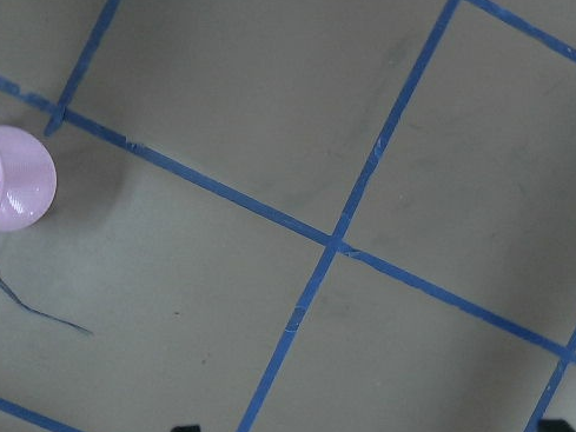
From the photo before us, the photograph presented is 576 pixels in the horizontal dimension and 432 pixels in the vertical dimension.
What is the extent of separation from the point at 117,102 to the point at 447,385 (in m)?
0.37

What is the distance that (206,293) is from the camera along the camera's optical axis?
0.47m

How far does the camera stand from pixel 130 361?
1.531 ft

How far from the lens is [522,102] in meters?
0.47

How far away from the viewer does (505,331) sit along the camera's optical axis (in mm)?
475

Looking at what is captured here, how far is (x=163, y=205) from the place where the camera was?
46.2 centimetres

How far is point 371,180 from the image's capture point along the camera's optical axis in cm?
46.6

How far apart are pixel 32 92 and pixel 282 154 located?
0.670 ft

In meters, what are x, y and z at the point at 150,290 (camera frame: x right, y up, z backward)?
(-0.115, -0.062, -0.465)

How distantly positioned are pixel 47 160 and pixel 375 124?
0.27 metres

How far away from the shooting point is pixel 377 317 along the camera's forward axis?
471 millimetres

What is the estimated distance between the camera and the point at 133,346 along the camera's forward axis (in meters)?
0.47

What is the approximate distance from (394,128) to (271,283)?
16.8 cm

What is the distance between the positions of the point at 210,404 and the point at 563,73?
41.9 cm

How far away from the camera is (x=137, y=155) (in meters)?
0.46

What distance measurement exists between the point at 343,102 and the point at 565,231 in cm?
22.8

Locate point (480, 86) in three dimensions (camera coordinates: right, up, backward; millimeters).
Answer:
(165, 111, -465)

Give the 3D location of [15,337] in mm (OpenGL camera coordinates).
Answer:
(-224, -100, -463)
